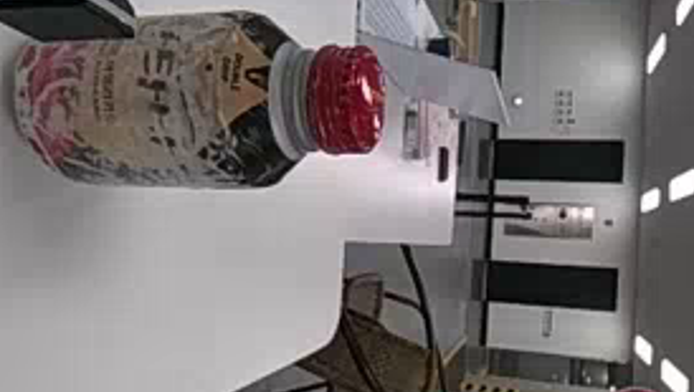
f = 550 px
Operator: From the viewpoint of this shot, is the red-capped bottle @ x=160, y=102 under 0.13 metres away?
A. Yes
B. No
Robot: B
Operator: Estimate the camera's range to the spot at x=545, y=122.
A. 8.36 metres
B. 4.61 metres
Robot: A
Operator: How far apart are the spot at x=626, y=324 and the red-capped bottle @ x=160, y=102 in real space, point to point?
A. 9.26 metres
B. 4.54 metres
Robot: A
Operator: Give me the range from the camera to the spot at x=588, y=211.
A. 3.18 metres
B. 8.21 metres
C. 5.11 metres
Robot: B
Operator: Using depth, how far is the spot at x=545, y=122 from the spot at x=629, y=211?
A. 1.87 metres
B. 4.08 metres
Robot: A
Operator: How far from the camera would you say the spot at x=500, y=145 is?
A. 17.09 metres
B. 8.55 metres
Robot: B
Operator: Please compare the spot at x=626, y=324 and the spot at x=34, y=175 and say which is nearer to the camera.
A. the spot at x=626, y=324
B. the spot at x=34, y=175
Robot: B
